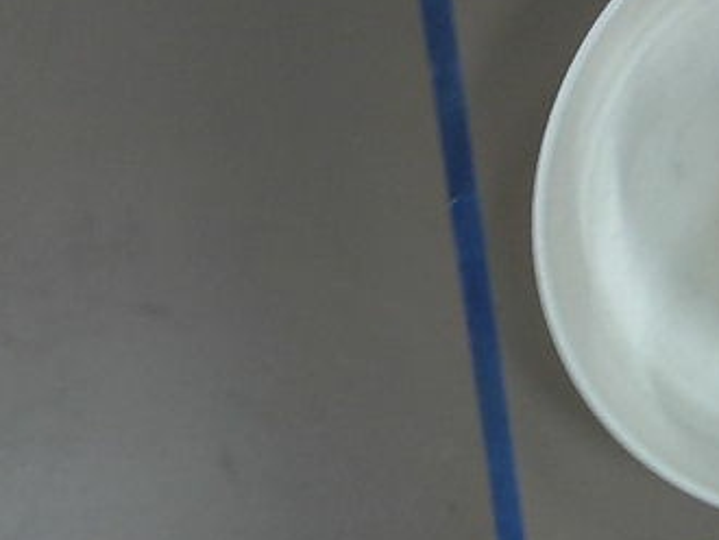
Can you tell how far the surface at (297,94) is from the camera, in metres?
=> 0.333
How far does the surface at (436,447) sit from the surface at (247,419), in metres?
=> 0.065
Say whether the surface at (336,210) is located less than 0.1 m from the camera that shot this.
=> No.
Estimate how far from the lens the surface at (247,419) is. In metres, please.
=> 0.346
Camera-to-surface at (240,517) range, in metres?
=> 0.350
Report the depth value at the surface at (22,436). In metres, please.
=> 0.353
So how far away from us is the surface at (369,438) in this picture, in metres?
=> 0.344
